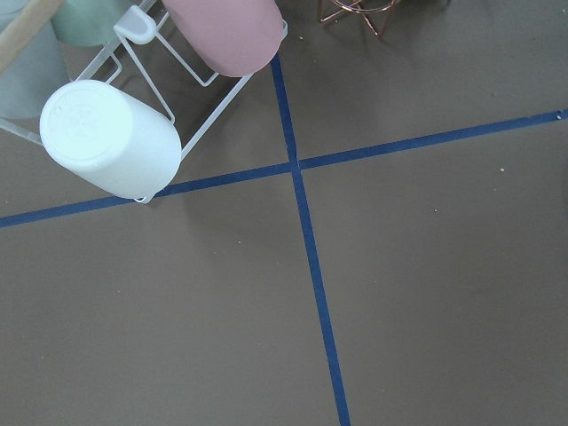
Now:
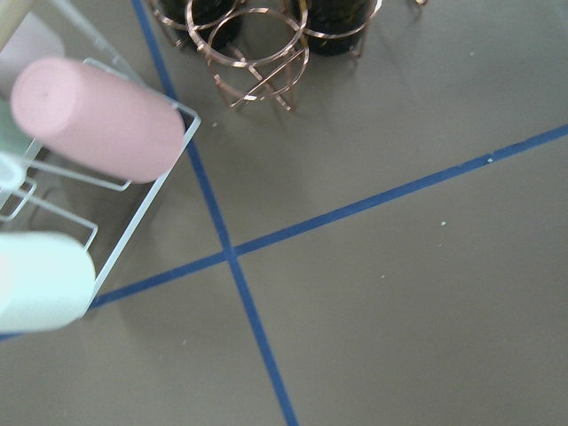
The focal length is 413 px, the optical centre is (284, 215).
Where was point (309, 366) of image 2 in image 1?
[353, 280]
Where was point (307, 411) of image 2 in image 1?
[345, 319]
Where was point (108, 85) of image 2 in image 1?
out of view
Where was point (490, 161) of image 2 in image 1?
[558, 118]
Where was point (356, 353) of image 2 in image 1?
[399, 276]
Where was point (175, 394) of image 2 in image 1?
[226, 285]
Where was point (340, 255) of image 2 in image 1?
[400, 184]
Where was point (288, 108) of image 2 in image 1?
[376, 33]
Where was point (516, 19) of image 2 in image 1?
out of view
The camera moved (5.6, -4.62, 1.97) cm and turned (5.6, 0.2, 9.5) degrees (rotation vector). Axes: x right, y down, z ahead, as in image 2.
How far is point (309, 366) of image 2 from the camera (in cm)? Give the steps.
Match in image 1: (353, 280)
Lens distortion: small
Corrected for the turn = (353, 280) rotated by (-5.6, -0.2, -9.5) degrees = (366, 309)
Shift in x = 366 - 309 = 57 px
Pixels from centre = 366 - 284 = 82 px
Depth = (focal length * move right - pixels from centre * move ahead) / shift = (413 * 5.6 - 82 * 1.97) / 57 = (2312.8 - 161.54) / 57 = 2151.26 / 57 = 37.7 cm
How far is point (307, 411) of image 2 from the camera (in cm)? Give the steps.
Match in image 1: (345, 319)
Lens distortion: small
Corrected for the turn = (345, 319) rotated by (-5.6, -0.2, -9.5) degrees = (365, 351)
Shift in y = 351 - 411 = -60 px
Pixels from centre = 351 - 215 = 136 px
Depth = (focal length * move down - pixels from centre * move ahead) / shift = (413 * (-4.62) - 136 * 1.97) / (-60) = (-1908.06 - 267.92) / (-60) = -2175.98 / (-60) = 36.3 cm
